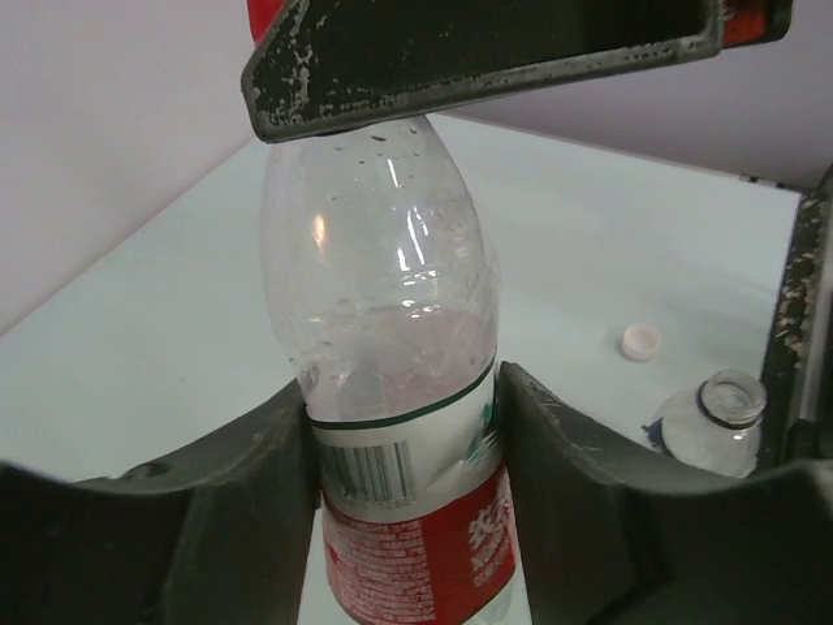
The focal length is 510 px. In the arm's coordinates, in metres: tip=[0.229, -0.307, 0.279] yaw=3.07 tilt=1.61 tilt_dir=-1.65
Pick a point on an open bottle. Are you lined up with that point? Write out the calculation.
Open bottle: at (712, 417)
Going straight down, the gripper lands at: (461, 599)
Gap right in the picture ≈ 0.142 m
Gap up in the picture ≈ 0.050 m
Picture right, in the arm's axes = (cos(yaw), sin(yaw)) = (cos(3.07), sin(3.07)) = (-0.997, 0.072)
Picture up, in the arm's axes = (-sin(yaw), cos(yaw)) = (-0.072, -0.997)
Move = gap right × picture right + gap up × picture up = 0.142 × (-0.997, 0.072) + 0.050 × (-0.072, -0.997) = (-0.145, -0.040) m
Goal = tip + move = (0.229, -0.307) + (-0.145, -0.040) = (0.084, -0.347) m
Length of the move = √((-0.145)² + (-0.040)²) = 0.150 m
Lined up (within 0.02 m)? 0.150 ≥ 0.02, so no
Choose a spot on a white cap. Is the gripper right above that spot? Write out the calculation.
White cap: at (641, 340)
Going straight down, the gripper lands at: (461, 599)
Gap right in the picture ≈ 0.173 m
Gap up in the picture ≈ 0.201 m
Picture right, in the arm's axes = (cos(yaw), sin(yaw)) = (cos(3.07), sin(3.07)) = (-0.997, 0.072)
Picture up, in the arm's axes = (-sin(yaw), cos(yaw)) = (-0.072, -0.997)
Move = gap right × picture right + gap up × picture up = 0.173 × (-0.997, 0.072) + 0.201 × (-0.072, -0.997) = (-0.187, -0.188) m
Goal = tip + move = (0.229, -0.307) + (-0.187, -0.188) = (0.042, -0.495) m
Length of the move = √((-0.187)² + (-0.188)²) = 0.265 m
Lined up (within 0.02 m)? 0.265 ≥ 0.02, so no
